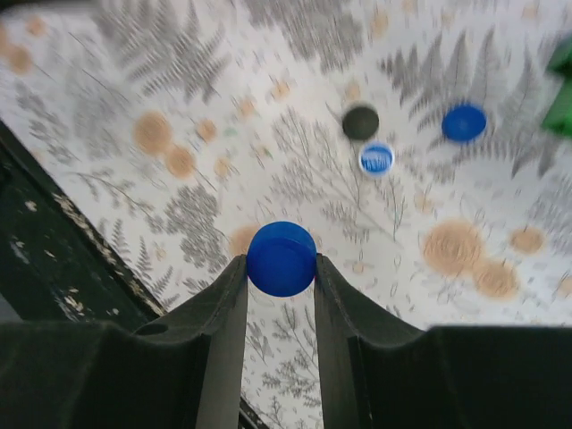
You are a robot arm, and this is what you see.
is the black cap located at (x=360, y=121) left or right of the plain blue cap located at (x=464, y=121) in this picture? left
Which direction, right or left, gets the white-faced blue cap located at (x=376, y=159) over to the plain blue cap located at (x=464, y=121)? right
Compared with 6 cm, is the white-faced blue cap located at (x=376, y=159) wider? no
